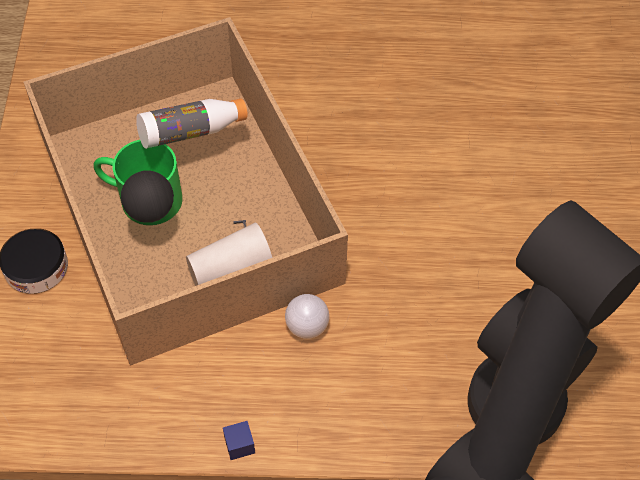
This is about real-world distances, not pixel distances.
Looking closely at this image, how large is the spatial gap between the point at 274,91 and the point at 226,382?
0.478 metres

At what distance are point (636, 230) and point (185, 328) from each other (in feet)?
2.063

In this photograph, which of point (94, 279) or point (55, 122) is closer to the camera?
point (94, 279)

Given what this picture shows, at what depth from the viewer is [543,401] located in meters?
1.146

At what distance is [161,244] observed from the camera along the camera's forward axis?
1484 millimetres

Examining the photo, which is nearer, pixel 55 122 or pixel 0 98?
pixel 55 122

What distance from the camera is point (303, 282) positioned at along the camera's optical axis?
4.608 ft

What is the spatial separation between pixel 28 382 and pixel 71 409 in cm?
6.9

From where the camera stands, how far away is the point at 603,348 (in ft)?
4.616

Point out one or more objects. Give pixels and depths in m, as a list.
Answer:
- can (33, 260): 1.431 m
- block (239, 440): 1.303 m

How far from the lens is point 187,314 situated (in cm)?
134.6

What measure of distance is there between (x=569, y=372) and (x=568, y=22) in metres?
0.750

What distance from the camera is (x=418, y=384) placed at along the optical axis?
1378 millimetres

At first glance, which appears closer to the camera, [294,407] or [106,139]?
[294,407]

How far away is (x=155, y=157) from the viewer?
1.504m

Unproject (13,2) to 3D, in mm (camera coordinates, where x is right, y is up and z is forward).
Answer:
(-738, 572, 2641)

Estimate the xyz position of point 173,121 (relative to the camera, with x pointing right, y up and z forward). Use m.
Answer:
(-0.192, 0.156, 1.441)

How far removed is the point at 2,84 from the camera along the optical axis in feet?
8.210
